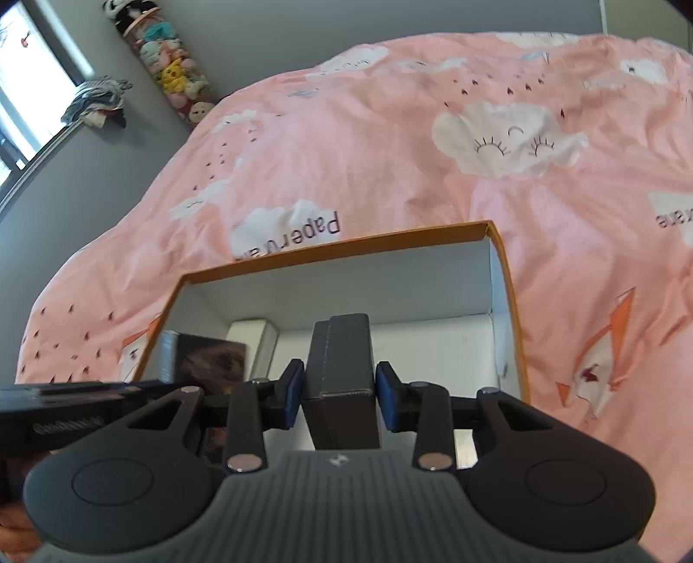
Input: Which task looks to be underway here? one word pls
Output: packing
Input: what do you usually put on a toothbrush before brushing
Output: toothpaste
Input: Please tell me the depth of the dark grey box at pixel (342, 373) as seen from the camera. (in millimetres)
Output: About 127 millimeters.
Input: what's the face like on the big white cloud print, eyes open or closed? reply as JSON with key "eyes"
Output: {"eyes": "closed"}
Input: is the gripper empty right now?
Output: no, it's holding something
